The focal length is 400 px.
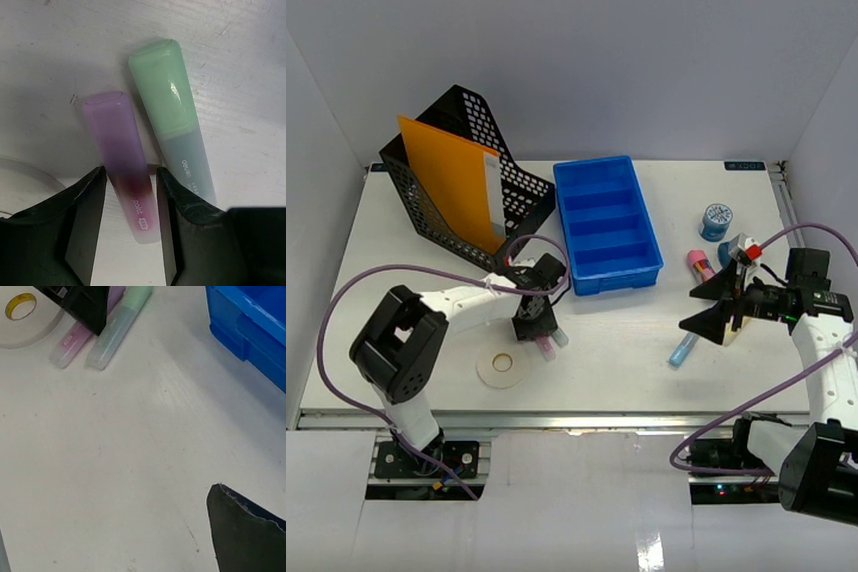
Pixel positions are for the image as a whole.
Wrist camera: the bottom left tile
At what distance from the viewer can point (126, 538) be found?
1.084ft

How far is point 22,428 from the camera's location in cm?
40.7

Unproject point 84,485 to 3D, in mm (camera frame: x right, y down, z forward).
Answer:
(-54, 52, 361)

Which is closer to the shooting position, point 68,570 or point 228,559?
point 228,559

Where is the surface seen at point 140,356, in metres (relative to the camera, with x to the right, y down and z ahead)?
(-0.003, -0.074, 0.416)

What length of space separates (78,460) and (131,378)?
9.8cm

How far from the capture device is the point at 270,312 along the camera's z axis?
0.397 meters

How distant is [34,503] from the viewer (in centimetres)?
36.4

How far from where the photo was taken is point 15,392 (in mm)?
431

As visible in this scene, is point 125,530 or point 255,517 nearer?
point 255,517

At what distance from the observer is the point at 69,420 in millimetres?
398

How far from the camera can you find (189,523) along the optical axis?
0.325m

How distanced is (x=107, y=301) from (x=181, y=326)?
79 millimetres

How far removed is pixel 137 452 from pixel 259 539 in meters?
0.266

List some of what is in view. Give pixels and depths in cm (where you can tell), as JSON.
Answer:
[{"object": "white desk", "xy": [124, 433], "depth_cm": 37.8}, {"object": "blue compartment tray", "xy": [277, 367]}]

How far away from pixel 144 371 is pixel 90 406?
64 mm

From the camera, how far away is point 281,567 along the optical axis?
0.292 ft
